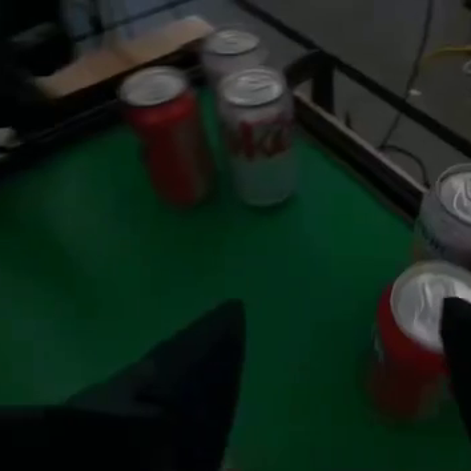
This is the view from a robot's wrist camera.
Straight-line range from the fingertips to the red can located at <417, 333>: 14 centimeters.
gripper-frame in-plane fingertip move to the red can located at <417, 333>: Right by 6 centimeters / down by 7 centimeters.
